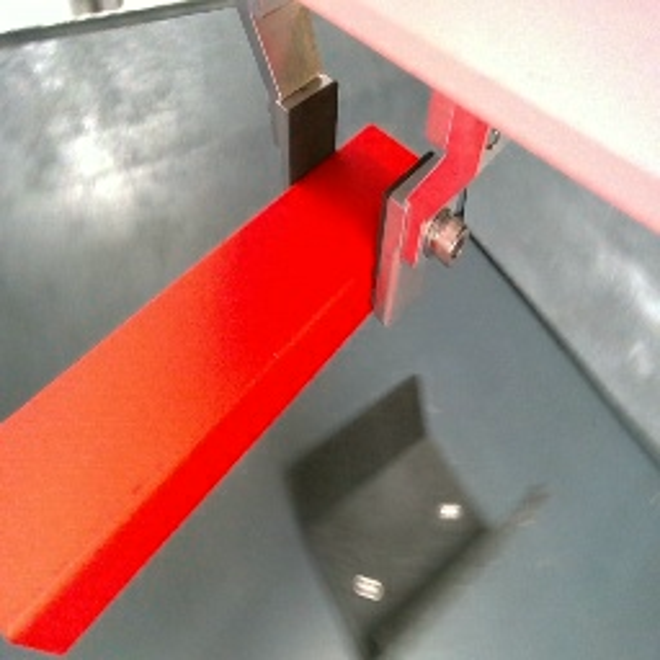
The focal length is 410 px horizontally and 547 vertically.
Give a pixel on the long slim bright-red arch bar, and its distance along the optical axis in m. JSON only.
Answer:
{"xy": [207, 413], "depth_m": 0.112}

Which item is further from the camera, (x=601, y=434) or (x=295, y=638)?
(x=601, y=434)

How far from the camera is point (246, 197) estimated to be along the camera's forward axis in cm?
36.0

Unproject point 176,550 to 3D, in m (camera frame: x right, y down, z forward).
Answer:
(-0.100, 0.112, 0.275)

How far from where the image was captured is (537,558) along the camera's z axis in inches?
11.66

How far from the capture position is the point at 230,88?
35.2 centimetres

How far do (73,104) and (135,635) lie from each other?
0.931 ft

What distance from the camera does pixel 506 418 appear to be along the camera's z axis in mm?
351

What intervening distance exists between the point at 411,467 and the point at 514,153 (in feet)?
0.985

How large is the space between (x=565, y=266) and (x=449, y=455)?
7.84 inches

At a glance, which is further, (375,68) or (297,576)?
(375,68)

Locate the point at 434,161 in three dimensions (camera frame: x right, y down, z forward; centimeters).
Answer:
(3.5, -4.0, 12.7)

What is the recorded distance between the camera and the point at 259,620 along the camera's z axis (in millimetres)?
260

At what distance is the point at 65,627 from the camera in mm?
99

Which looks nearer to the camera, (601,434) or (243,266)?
(243,266)

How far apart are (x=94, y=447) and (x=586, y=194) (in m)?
0.457

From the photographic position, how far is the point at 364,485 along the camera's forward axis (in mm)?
303

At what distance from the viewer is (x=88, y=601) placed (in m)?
0.101
